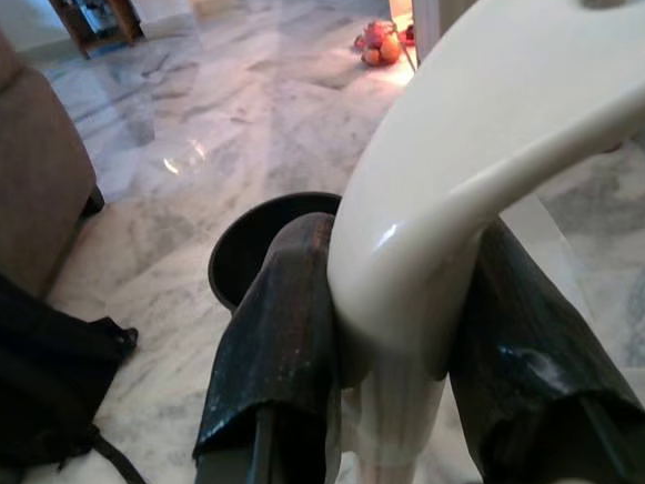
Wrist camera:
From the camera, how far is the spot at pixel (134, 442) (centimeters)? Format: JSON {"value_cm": 88.3}
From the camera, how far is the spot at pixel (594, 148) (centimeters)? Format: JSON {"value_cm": 7.5}
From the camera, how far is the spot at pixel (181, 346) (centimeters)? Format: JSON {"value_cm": 101.2}
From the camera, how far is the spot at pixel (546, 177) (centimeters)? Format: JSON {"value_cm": 7.8}
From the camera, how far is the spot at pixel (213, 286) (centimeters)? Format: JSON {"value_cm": 71.9}
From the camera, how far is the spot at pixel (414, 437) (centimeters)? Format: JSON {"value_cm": 10.8}
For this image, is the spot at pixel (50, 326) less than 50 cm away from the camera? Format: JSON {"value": false}
